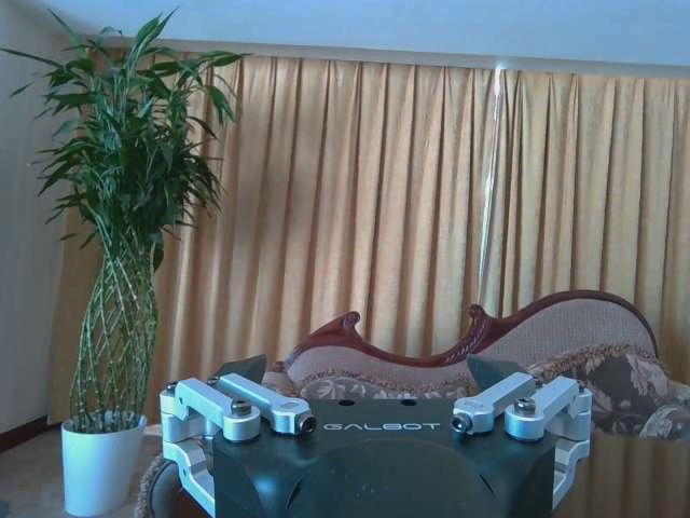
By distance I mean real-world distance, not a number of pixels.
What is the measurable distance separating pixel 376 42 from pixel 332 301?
1.426 meters

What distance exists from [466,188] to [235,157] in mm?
1381

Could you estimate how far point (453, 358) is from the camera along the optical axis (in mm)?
1919

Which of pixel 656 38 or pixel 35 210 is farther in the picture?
pixel 35 210

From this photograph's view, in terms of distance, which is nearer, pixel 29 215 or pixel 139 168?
pixel 139 168

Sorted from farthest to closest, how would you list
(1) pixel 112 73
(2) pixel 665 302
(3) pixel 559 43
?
(2) pixel 665 302 → (3) pixel 559 43 → (1) pixel 112 73

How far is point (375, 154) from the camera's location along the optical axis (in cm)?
250.3

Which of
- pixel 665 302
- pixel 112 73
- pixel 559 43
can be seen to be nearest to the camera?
pixel 112 73

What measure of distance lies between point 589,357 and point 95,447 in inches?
78.89

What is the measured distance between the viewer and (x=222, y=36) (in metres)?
2.281

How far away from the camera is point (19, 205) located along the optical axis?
88.09 inches

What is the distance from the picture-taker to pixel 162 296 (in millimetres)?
2487

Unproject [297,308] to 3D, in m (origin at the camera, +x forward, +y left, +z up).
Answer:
(2.508, 0.295, -0.259)

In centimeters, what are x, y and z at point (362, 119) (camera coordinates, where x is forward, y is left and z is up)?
(253.5, -9.4, 86.6)

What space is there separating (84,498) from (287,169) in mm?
1869

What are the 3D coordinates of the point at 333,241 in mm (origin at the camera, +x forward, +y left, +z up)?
(2501, 78, 135)

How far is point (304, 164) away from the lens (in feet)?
8.324

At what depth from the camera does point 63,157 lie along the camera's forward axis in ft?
5.646

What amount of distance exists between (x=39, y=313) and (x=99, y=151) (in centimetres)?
125.3

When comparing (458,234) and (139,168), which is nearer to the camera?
(139,168)

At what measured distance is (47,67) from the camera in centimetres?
233.6

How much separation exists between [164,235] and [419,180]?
155.1cm

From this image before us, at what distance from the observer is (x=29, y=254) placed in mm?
2323
